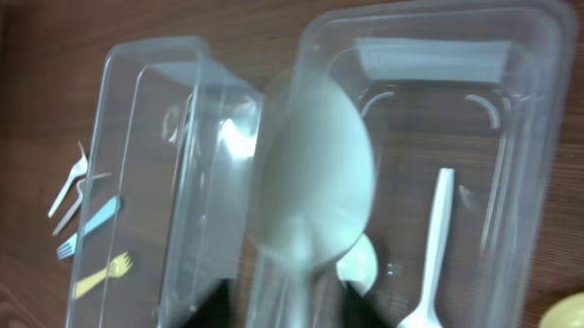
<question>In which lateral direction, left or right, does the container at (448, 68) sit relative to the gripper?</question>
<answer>Going by the photo, right.</answer>
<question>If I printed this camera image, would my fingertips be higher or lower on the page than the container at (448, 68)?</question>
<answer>The fingertips are lower in the camera image.</answer>
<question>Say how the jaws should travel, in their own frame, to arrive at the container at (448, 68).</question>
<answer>Go 0.114 metres to the right, 0.047 metres up and 0.167 metres forward.</answer>
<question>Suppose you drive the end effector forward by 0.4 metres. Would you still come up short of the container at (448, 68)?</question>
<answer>Nope</answer>
